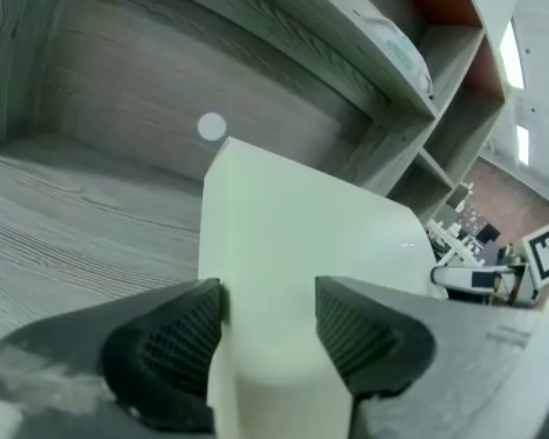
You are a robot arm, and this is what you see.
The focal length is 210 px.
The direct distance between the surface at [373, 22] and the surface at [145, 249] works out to 40.4 cm.
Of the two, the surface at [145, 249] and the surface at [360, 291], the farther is the surface at [145, 249].
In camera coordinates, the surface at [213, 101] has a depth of 29.0 cm.
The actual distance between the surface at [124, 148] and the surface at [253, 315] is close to 35.4 cm.
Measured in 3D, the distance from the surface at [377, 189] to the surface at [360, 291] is 34.6 cm.
